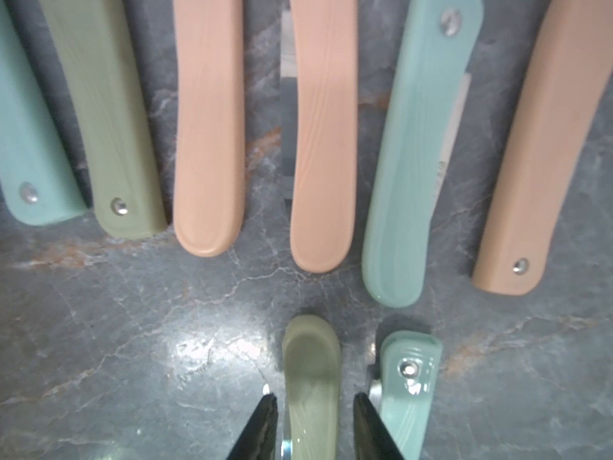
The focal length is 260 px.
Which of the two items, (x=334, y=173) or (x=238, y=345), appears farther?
(x=238, y=345)

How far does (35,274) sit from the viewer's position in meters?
0.108

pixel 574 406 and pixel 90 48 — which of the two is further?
pixel 574 406

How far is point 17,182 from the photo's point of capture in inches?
3.66

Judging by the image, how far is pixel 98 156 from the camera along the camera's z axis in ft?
0.293

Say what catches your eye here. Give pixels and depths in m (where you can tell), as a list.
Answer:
- teal fruit knife (408,382): 0.099 m
- olive fruit knife (312,358)

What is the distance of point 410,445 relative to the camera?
0.104 meters

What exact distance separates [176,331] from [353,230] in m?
0.083

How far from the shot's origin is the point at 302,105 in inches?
3.28

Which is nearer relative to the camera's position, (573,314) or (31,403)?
(573,314)

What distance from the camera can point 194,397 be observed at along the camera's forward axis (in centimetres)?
11.5

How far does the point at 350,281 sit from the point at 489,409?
0.082 meters

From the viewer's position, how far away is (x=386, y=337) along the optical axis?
104 mm

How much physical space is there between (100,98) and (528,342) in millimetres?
178

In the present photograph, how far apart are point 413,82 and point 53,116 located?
12.7cm

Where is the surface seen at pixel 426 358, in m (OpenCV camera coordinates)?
(0.046, 0.046, 0.097)

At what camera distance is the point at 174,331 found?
109 mm

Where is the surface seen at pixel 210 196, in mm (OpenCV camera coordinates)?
(-32, -11, 88)
